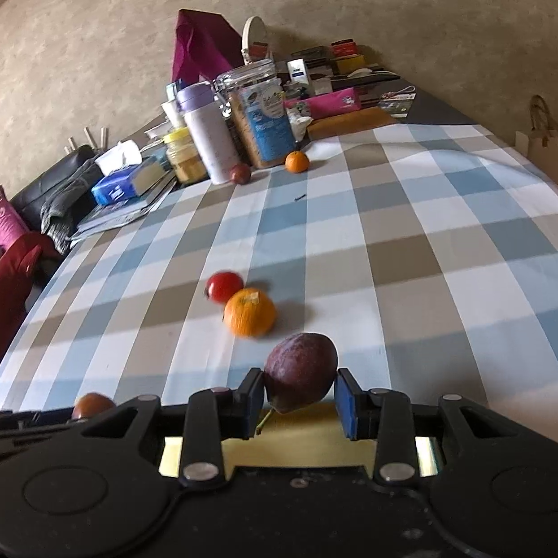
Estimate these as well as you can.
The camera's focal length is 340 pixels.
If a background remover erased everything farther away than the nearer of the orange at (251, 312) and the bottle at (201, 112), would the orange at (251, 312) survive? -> yes
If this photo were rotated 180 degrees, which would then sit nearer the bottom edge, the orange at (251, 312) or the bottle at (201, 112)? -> the bottle
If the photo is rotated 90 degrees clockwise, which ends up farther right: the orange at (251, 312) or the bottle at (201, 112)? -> the bottle
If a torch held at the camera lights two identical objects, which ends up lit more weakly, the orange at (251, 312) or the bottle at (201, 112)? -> the bottle
